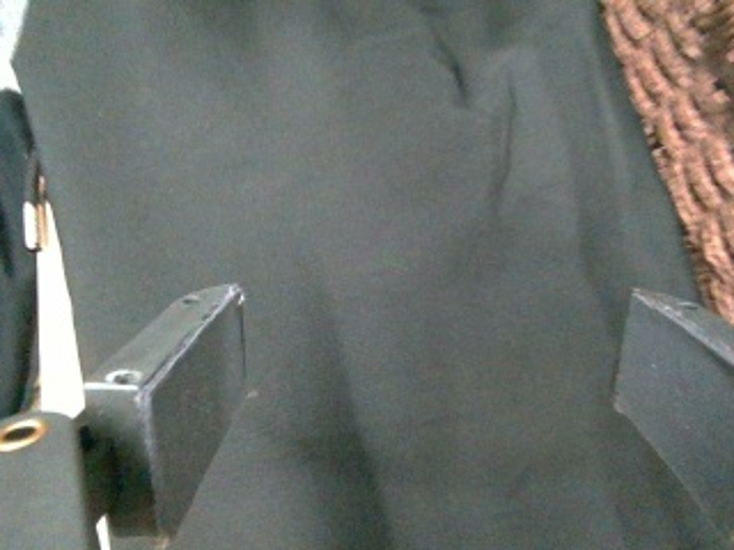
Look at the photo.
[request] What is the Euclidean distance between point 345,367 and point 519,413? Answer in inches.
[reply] I'd say 2.1 inches.
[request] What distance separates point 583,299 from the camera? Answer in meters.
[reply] Around 0.160 meters.
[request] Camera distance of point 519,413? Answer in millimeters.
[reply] Its depth is about 148 millimeters.
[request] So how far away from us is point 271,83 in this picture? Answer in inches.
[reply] The depth is 6.9 inches.
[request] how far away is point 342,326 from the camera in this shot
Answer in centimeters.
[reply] The depth is 15.3 centimeters.
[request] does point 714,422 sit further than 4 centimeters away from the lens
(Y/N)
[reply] Y
